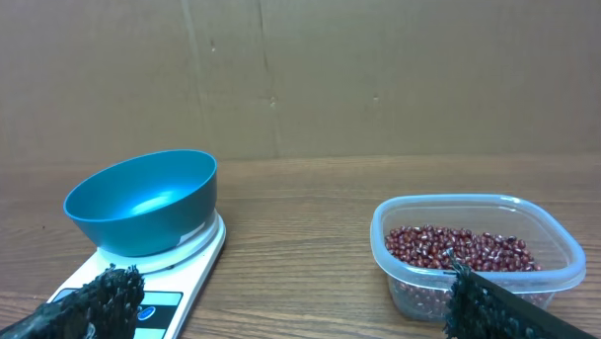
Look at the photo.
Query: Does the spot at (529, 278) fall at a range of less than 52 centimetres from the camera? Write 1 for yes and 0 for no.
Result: 1
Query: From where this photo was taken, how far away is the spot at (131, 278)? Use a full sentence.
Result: In camera coordinates, the spot at (131, 278) has a depth of 8.9 centimetres.
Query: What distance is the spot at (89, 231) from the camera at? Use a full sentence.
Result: As far as I can tell, the spot at (89, 231) is 31.4 centimetres from the camera.
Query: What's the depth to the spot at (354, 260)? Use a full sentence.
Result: Measured from the camera, the spot at (354, 260) is 36.3 centimetres away.
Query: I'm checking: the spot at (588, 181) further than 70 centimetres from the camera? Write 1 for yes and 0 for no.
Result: 0
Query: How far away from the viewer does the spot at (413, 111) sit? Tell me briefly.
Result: The spot at (413, 111) is at a depth of 57.1 centimetres.
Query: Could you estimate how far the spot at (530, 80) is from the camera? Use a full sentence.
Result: The distance between the camera and the spot at (530, 80) comes out to 51.9 centimetres.
